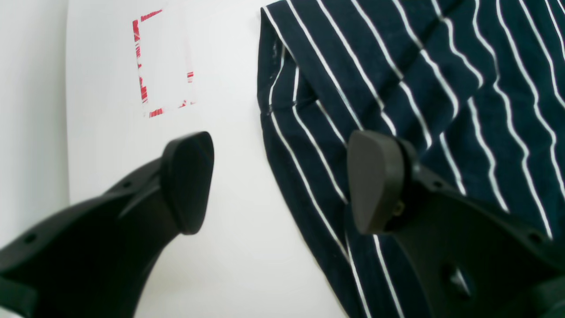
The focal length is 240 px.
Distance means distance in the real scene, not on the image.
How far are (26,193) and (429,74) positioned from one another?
1.927 ft

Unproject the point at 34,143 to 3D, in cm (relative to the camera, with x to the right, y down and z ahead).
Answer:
(-43.0, -3.0, 40.0)

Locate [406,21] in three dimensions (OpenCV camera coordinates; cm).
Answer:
(11.8, -13.9, 23.6)

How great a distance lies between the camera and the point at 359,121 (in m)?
0.237

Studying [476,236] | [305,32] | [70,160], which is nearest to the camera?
[476,236]

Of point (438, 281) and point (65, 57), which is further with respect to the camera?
point (65, 57)

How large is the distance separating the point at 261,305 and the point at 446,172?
22.3cm

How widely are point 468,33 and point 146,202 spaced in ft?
0.937

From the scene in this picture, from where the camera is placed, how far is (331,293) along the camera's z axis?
23.0 centimetres

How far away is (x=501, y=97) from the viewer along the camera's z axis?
0.207 m

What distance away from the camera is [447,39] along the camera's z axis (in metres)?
0.221

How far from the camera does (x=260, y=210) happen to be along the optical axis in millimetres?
263

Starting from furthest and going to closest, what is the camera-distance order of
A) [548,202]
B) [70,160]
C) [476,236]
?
[70,160], [548,202], [476,236]

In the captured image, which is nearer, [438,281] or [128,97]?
[438,281]

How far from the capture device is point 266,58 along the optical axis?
28.2 centimetres

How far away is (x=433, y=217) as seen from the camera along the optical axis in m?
0.071

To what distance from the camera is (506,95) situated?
0.206 m

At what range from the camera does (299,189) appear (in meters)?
0.252

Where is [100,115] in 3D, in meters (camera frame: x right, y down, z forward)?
(-0.282, -0.070, 0.360)

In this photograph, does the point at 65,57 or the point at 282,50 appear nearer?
the point at 282,50

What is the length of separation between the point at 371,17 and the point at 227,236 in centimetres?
28.2

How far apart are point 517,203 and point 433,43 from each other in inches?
6.19

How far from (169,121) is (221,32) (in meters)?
0.136
